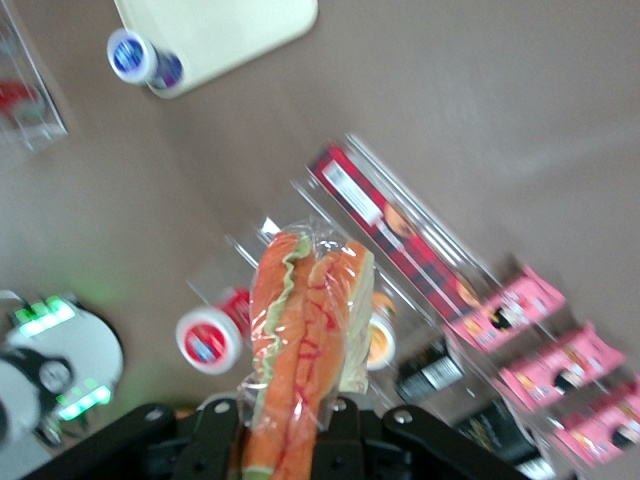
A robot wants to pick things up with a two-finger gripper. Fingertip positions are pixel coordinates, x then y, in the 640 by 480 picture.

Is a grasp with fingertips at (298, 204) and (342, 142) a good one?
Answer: No

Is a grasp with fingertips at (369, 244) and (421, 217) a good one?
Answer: Yes

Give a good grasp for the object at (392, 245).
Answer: [[373, 249], [416, 211]]

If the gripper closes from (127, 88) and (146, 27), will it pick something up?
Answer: Yes

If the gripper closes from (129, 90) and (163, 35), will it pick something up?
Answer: Yes

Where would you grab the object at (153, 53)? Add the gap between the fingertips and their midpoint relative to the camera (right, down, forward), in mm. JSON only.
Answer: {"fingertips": [[137, 92], [153, 31]], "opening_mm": 78, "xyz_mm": [-232, -231, 495]}

